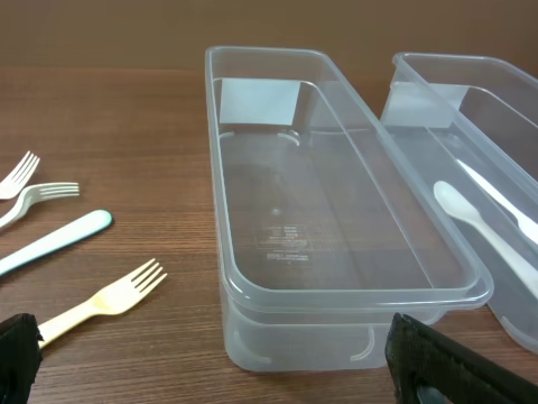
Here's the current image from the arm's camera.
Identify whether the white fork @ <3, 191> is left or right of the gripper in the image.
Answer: left
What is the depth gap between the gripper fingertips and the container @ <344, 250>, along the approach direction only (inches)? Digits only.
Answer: 7.6
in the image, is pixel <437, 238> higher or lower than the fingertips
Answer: higher
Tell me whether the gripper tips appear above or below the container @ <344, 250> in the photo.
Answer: below
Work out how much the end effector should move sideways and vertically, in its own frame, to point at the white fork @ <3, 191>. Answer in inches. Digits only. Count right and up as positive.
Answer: (-7.8, -2.6)
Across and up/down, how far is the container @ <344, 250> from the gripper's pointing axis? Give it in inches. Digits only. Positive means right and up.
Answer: (4.4, -4.0)
